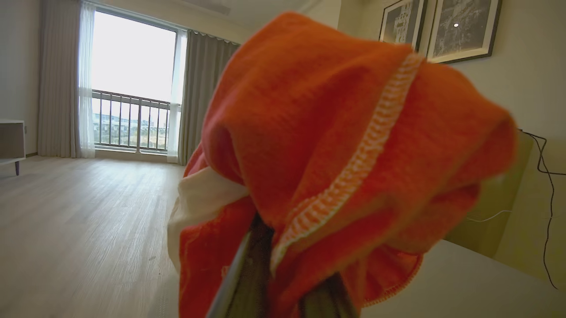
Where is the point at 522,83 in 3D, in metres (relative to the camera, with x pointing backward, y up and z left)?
(-1.044, 0.378, -1.204)

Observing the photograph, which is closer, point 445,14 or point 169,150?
point 445,14

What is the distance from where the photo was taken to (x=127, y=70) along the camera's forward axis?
290.9 centimetres

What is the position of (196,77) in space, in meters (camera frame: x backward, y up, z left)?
(-3.203, 1.197, 1.258)

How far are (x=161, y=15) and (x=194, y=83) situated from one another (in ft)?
2.997

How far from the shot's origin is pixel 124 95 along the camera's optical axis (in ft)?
9.654

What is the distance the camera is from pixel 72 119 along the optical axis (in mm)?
2579

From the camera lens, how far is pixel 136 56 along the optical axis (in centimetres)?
292.7

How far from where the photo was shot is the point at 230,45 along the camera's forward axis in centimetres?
335.1

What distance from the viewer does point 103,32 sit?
271.5 cm

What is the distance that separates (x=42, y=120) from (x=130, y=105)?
942 millimetres

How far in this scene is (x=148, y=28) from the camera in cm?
292.8

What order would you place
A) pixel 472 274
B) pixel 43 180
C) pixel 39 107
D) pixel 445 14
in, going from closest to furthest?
pixel 472 274 → pixel 445 14 → pixel 43 180 → pixel 39 107

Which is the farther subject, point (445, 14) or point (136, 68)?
point (136, 68)

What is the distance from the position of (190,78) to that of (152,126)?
88.9 centimetres

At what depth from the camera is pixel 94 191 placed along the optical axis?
5.679 feet

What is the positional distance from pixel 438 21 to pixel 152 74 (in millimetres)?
3309
